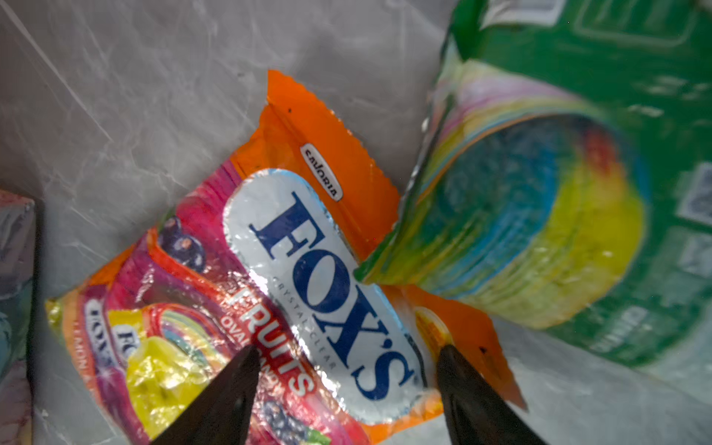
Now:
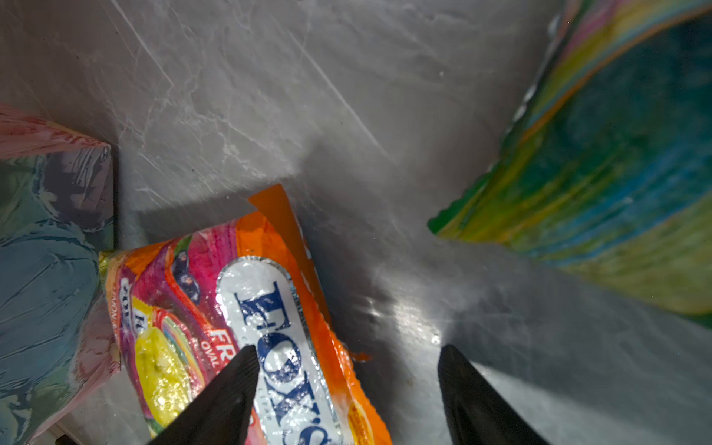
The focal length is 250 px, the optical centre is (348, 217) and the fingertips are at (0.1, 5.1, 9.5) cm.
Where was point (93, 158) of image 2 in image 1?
[11, 216]
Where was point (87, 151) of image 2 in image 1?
[5, 209]
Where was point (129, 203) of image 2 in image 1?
[53, 260]
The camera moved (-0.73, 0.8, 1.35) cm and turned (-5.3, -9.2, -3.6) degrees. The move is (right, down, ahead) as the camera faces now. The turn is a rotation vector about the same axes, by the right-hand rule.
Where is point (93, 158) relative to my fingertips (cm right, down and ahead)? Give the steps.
In image 1: (11, 216)
Lens distortion: small, but non-square pixels can throw off triangulation
Estimated depth ≈ 15.4 cm
Right of the camera ≈ -15.8 cm
Down from the camera ≈ -3.4 cm
Offset = (right, down, depth) - fingertips = (-15.8, -3.4, 15.4) - (0.1, 5.1, 9.5) = (-15.9, -8.5, 5.9) cm
Between the fingers? no
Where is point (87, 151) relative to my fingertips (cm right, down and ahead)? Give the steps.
In image 1: (5, 209)
Lens distortion: small, but non-square pixels can throw off triangulation
Estimated depth ≈ 15.1 cm
Right of the camera ≈ -15.8 cm
Down from the camera ≈ -3.7 cm
Offset = (right, down, depth) - fingertips = (-15.8, -3.7, 15.1) - (0.1, 5.1, 9.5) = (-15.9, -8.8, 5.6) cm
Between the fingers? no
